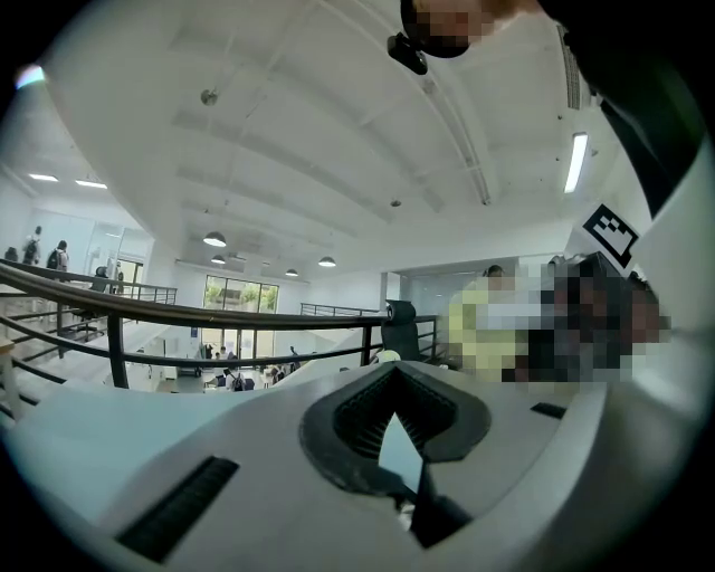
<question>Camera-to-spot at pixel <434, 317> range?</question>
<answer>2.05 m.</answer>
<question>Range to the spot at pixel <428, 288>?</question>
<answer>Somewhere near 4.91 m.</answer>
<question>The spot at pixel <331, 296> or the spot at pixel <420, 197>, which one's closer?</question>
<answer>The spot at pixel <420, 197>, by the look of it.</answer>
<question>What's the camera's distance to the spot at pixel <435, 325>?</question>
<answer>I'd say 2.15 m.</answer>
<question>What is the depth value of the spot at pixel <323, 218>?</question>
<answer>Roughly 4.99 m from the viewpoint.</answer>
